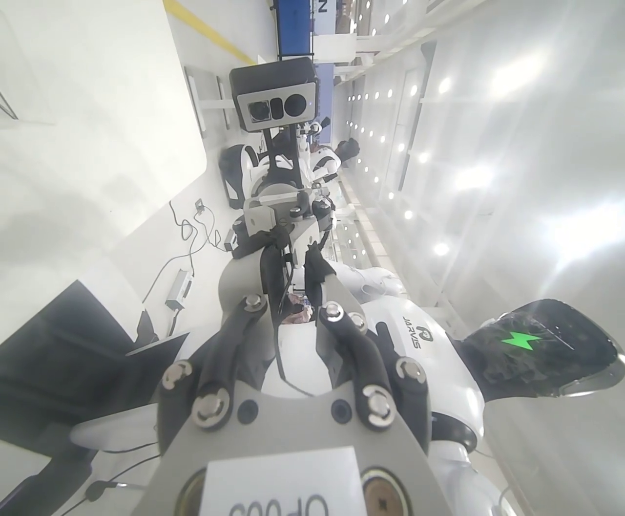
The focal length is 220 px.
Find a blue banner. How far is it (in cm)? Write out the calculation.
Position in the image: (298, 14)
Endpoints: (277, 28), (310, 26)
Size in pixels = √((310 − 277)² + (28 − 26)²) = 33 px
True size ≈ 72.8 cm
Distance from the camera = focal length × true size / size in pixels = 220 × 72.8 / 33 = 485.3 cm
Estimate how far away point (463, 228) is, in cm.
439.7
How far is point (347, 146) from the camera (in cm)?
242.4
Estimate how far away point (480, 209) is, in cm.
404.8
